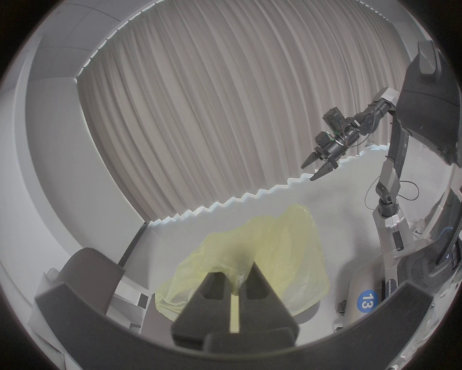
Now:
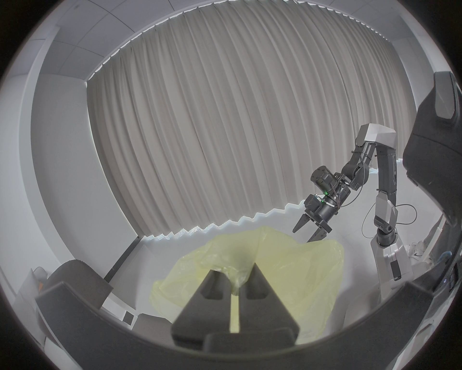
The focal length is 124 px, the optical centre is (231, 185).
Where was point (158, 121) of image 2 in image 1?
[153, 104]
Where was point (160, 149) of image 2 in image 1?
[158, 132]
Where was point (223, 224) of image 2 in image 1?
[227, 202]
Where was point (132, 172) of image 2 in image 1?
[132, 160]
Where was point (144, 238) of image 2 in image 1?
[150, 223]
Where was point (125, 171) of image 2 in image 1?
[126, 159]
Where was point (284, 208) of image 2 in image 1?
[287, 183]
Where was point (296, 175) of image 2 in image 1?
[297, 150]
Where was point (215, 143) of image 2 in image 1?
[213, 121]
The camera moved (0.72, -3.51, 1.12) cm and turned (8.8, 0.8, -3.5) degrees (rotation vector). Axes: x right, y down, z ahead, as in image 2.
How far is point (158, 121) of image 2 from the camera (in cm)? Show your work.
In image 1: (153, 104)
Lens distortion: too large to triangulate
Depth by eye ≈ 111.0 cm
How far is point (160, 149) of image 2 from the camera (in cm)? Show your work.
In image 1: (158, 132)
Lens distortion: too large to triangulate
Depth by eye ≈ 127.3 cm
